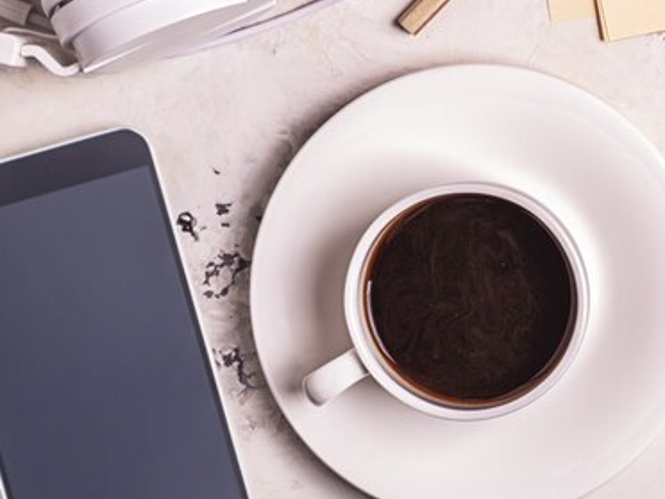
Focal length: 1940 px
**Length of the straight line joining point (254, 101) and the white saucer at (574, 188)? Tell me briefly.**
Somewhere around 12.3cm.

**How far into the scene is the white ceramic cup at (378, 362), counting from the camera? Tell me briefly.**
It's 66.4cm away.

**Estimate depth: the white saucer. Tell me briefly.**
I'd estimate 68.7cm.

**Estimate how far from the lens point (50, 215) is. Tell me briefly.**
The depth is 71.5cm.

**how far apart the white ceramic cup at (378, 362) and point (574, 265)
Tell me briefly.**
About 7.5cm.

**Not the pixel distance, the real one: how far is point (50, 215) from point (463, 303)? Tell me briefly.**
Around 15.6cm, point to point.

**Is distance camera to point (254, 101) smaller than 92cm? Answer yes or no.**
yes

